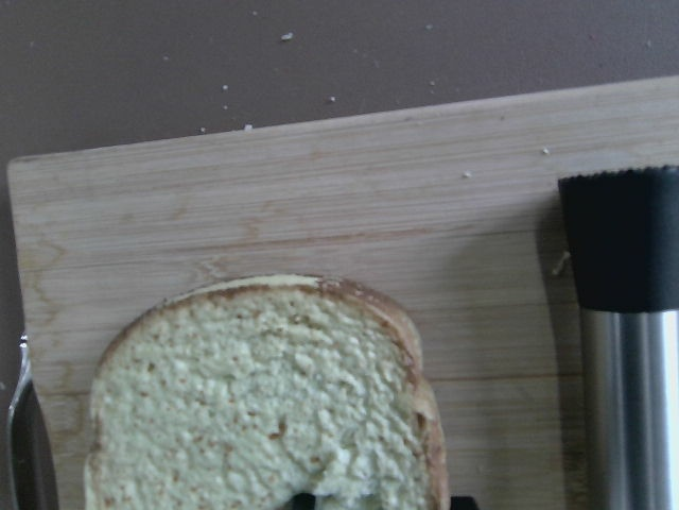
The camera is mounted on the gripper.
Distance, the spot at (511,311) to the spot at (207,303), in millimeters? Tell me briefly. -> roughly 92 millimeters
Is distance camera to the spot at (511,311) smaller than 200 millimeters? Answer yes or no. -> yes
At what distance from the camera does the spot at (602,156) appear, in millimeters? Tell me briefly. -> Roughly 146 millimeters from the viewpoint.
What's the z-distance of the spot at (207,303) from the camera, in millimeters? Tell me briefly. -> Somewhere near 145 millimeters.
